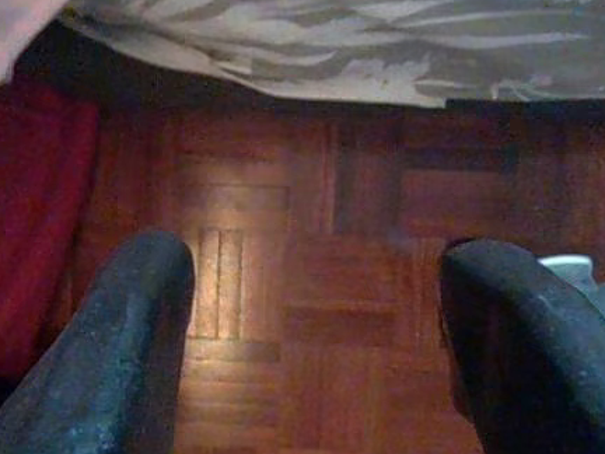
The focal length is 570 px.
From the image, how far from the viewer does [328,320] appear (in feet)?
2.210

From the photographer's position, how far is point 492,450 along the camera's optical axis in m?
0.085

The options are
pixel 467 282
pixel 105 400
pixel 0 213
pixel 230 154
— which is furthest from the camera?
pixel 230 154

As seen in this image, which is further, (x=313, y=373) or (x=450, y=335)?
(x=313, y=373)

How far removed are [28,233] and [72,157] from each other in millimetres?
104

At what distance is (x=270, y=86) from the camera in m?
0.404

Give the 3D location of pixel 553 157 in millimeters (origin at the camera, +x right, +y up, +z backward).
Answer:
(287, 80, -655)

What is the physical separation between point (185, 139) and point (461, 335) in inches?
23.58

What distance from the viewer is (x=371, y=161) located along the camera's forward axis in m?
0.662

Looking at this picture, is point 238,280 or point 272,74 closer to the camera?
point 272,74

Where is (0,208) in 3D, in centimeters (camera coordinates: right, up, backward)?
(-27.9, 1.7, -50.0)

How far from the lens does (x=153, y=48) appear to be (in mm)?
353

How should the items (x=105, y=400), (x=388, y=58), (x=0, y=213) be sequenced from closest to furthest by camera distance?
(x=105, y=400), (x=388, y=58), (x=0, y=213)

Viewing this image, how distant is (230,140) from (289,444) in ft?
1.237

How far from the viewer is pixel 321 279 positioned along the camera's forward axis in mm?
671

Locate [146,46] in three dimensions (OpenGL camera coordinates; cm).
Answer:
(-10.0, 11.5, -35.2)

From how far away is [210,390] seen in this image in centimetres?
68.2

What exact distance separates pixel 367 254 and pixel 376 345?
11.0 cm

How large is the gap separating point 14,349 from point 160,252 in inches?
23.53

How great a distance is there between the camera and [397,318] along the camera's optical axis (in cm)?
67.1

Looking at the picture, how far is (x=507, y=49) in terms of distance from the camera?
1.097ft

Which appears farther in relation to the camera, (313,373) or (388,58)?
(313,373)

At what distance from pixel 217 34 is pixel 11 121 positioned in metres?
0.277
